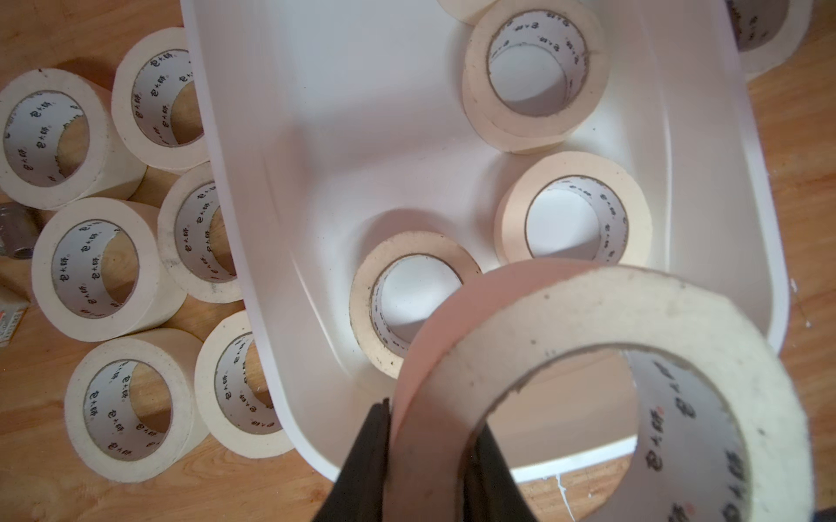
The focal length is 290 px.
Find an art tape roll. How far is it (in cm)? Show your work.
Position in the image: (76, 303)
Edge pixels: (79, 201), (124, 334)
Apparent size = √((124 - 79)² + (334 - 201)²) = 140 px
Physical size ≈ 11.5 cm
Depth = focal length × physical size / apparent size = 290 × 11.5 / 140 = 23.8 cm
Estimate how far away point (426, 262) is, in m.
0.269
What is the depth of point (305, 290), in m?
0.243
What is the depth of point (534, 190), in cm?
23.3
